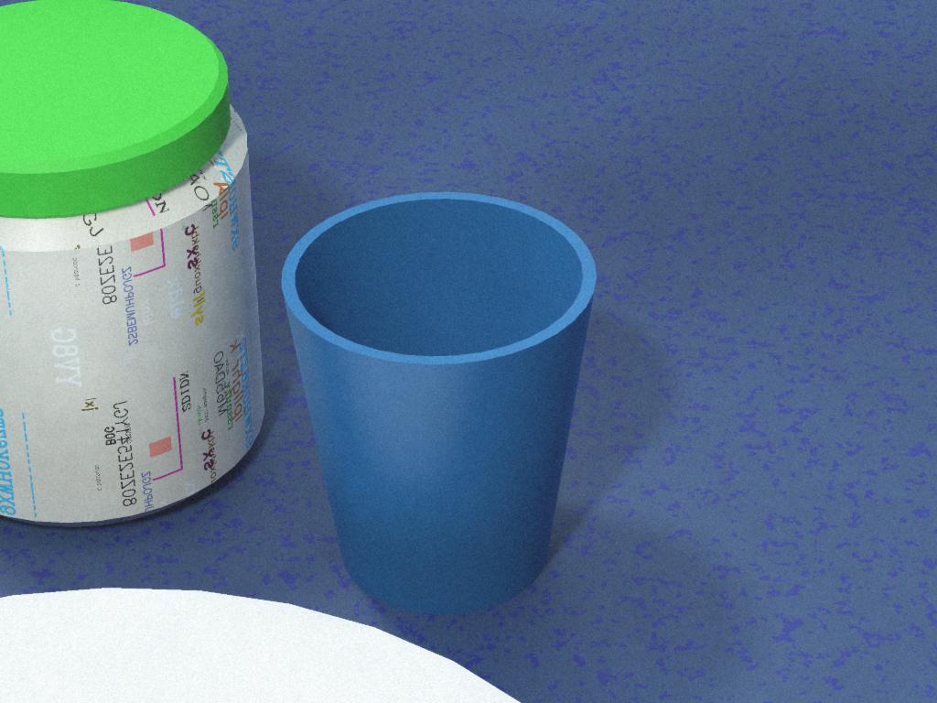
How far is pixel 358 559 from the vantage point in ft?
2.164

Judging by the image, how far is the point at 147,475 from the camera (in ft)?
2.221

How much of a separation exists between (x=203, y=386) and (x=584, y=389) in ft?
0.354

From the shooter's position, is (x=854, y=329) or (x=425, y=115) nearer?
(x=854, y=329)

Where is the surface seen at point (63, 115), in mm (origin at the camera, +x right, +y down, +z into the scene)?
(-91, -53, 645)

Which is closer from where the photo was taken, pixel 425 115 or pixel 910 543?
pixel 910 543

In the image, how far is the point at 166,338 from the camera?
25.97 inches

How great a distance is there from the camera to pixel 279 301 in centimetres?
76.7

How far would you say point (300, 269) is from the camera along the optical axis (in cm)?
64.1

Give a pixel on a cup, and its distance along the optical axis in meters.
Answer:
(441, 427), 0.619 meters

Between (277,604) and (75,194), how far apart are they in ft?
0.330

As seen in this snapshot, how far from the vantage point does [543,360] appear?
2.025ft

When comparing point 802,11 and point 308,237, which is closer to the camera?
point 308,237

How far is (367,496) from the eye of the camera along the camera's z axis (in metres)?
0.640

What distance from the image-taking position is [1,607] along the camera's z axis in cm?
63.4

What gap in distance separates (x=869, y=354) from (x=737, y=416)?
0.147 ft

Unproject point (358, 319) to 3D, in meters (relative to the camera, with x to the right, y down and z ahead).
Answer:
(-0.026, -0.008, 0.667)

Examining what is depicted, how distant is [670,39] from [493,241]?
0.781 feet
